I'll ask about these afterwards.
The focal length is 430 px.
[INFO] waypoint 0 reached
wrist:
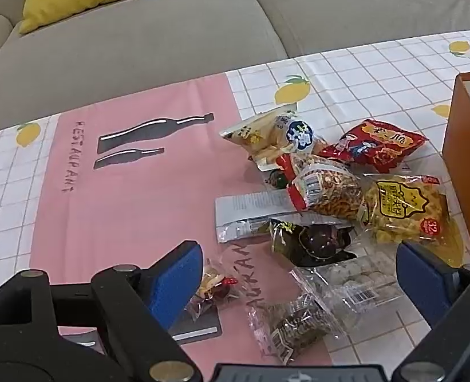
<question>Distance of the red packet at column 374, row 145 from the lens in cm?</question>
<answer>Roughly 46.4 cm.</answer>
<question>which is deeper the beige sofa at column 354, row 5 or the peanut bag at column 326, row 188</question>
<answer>The beige sofa is more distant.</answer>
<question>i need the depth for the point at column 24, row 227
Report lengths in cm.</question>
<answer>Looks like 49.5 cm.</answer>
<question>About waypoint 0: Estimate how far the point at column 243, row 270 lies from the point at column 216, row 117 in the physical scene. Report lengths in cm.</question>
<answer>It's about 26.5 cm.</answer>
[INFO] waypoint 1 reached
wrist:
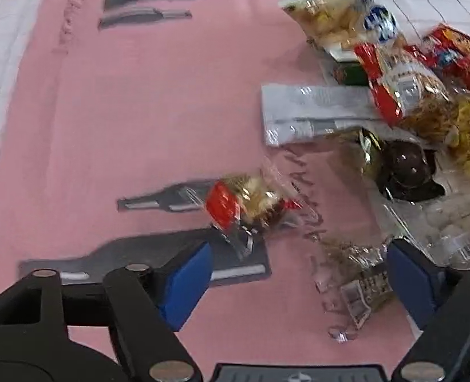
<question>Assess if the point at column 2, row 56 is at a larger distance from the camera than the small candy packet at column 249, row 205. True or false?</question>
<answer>true</answer>
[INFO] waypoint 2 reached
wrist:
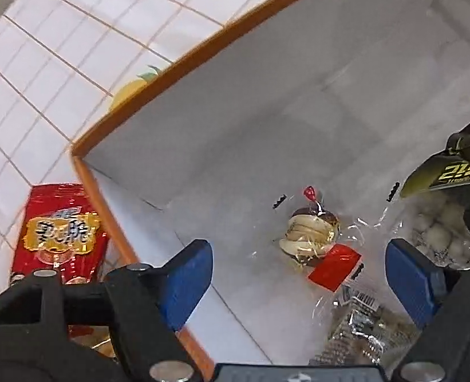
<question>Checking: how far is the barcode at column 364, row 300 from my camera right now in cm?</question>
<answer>About 22.7 cm from the camera.</answer>
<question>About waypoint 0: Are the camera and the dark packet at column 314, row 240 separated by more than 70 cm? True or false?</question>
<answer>false</answer>
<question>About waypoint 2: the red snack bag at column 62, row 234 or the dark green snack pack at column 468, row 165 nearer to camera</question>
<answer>Going with the dark green snack pack.</answer>
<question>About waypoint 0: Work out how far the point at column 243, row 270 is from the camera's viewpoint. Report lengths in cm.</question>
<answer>The point at column 243, row 270 sits about 41.2 cm away.</answer>
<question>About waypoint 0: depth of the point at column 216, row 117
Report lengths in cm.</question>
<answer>The point at column 216, row 117 sits about 60.2 cm away.</answer>
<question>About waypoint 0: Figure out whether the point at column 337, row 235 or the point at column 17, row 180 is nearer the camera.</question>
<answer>The nearer one is the point at column 337, row 235.</answer>
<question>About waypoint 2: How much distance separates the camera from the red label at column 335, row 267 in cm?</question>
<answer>Approximately 22.7 cm.</answer>
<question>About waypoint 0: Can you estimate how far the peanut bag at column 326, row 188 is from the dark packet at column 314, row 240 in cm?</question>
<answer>Just about 5.0 cm.</answer>
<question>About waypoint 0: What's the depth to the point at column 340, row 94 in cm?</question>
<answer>Close to 60.1 cm.</answer>
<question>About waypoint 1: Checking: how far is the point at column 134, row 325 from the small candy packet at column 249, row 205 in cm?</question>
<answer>approx 19.6 cm</answer>
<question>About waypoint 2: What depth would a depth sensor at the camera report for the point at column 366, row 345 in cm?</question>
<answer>About 21.2 cm from the camera.</answer>
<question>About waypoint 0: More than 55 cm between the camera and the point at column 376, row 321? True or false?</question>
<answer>false</answer>
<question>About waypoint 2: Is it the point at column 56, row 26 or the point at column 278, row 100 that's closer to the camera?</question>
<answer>It looks like the point at column 278, row 100 is nearer.</answer>
